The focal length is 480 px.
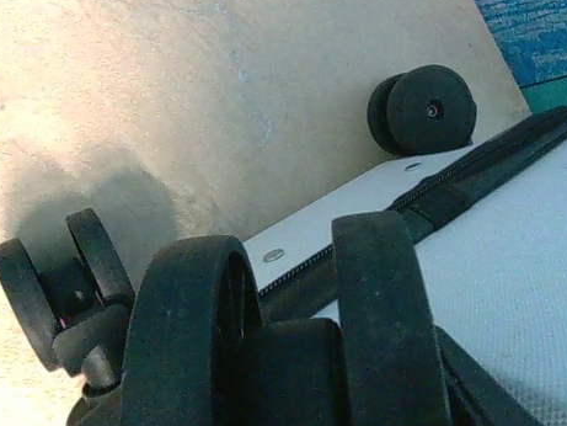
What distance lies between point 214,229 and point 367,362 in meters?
0.220

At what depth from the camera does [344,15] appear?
0.316m

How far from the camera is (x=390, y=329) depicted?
0.066 meters

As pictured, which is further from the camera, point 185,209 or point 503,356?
point 185,209

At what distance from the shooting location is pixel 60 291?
0.682 feet

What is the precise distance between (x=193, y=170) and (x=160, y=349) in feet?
0.688

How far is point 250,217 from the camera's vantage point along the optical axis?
0.289m

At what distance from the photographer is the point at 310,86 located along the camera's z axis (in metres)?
0.305

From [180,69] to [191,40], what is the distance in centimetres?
1.8

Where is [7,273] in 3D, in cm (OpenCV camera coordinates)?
(-10.8, 2.4, 19.1)

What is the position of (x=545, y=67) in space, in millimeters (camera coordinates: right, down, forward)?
(227, -126, 400)

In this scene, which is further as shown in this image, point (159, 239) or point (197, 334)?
point (159, 239)

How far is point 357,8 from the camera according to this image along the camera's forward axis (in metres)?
0.321

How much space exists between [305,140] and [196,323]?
24.4 centimetres

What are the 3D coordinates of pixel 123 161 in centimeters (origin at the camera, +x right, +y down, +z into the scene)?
(-8.3, -2.7, 25.1)

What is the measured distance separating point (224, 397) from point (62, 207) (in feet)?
0.639

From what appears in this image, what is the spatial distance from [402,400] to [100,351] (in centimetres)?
16.4

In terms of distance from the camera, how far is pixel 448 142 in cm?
30.0

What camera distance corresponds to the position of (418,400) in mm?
60

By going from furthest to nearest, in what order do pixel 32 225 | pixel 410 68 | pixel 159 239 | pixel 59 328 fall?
pixel 410 68
pixel 159 239
pixel 32 225
pixel 59 328

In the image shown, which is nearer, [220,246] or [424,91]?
[220,246]

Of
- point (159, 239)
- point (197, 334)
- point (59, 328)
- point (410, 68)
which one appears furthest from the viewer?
point (410, 68)

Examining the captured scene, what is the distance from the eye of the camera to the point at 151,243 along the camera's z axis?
260 mm
